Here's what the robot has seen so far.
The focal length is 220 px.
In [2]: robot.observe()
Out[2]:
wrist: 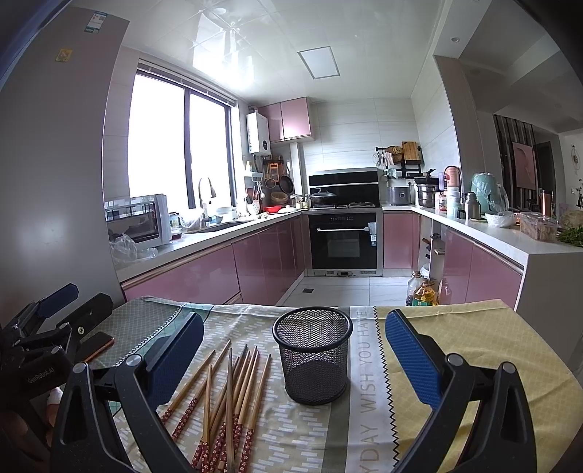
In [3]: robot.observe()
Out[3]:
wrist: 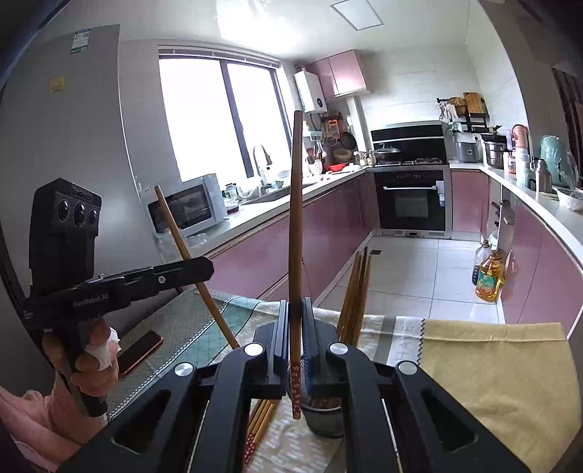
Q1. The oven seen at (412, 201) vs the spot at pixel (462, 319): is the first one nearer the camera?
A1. no

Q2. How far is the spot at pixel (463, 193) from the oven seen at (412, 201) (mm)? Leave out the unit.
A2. 575

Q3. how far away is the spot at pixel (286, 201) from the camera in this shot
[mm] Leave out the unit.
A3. 1214

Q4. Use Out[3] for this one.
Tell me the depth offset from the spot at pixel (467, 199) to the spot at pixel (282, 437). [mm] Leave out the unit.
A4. -1438

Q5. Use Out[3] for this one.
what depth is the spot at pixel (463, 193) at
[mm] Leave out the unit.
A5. 1661

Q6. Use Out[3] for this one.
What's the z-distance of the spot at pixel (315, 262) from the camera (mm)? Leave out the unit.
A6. 1486

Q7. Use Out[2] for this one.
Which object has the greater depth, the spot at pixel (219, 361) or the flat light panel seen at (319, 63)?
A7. flat light panel seen at (319, 63)

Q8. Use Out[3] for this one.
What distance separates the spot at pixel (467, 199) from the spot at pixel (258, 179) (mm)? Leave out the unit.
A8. 1983

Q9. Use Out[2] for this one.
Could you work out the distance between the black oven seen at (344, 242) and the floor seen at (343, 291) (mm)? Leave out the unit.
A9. 572

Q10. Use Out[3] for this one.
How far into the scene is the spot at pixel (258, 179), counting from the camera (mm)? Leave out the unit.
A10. 1629

